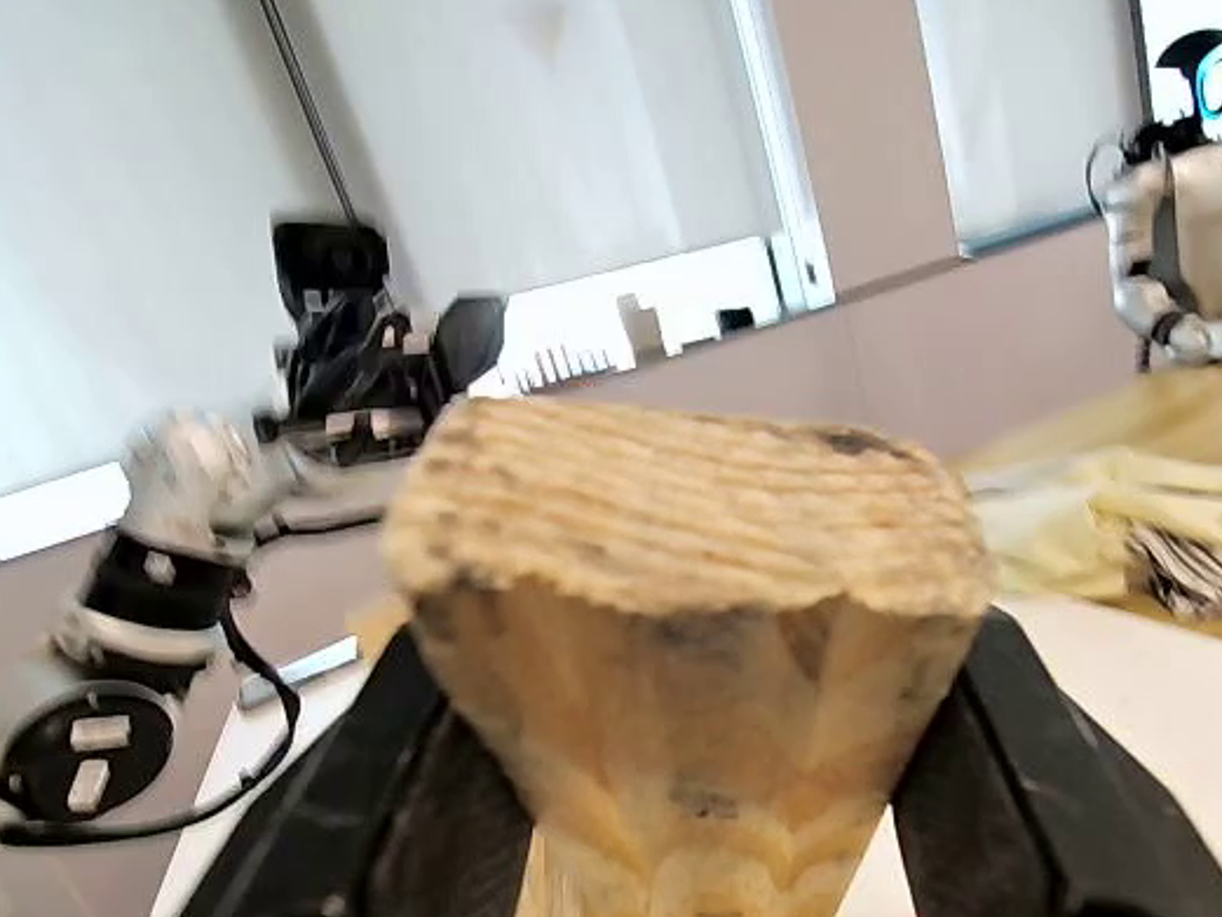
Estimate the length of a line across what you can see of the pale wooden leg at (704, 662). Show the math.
Real size ≈ 5.0 cm
Edges: (504, 767), (976, 521)
Size in the image = √((976 - 504)² + (767 - 521)²) = 532 px
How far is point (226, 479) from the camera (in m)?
0.345
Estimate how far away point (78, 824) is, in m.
0.347
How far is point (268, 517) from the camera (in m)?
0.351
